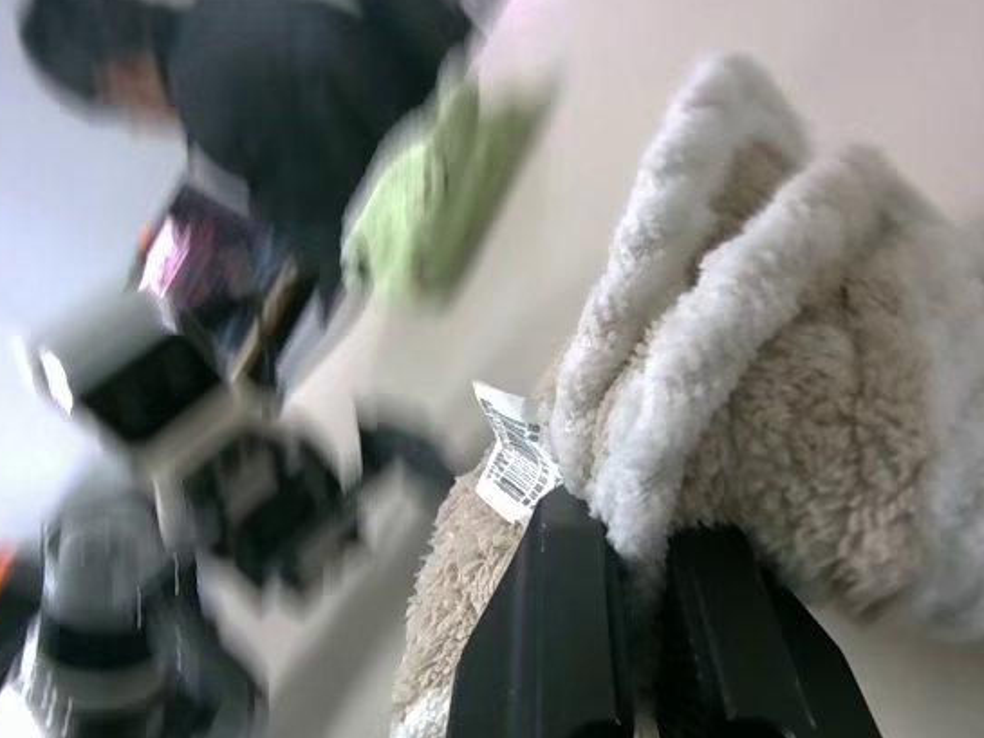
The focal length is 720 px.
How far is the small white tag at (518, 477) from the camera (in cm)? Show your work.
Physical span ≈ 2.1 cm
Opposite edges: (515, 396), (520, 524)
Span in the image = √((520 − 515)² + (524 − 396)²) = 128 px
Depth = focal length × physical span / span in the image = 720 × 2.1 / 128 = 11.8 cm
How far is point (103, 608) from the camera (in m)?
0.313
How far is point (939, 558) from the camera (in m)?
0.067
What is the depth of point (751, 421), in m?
0.069
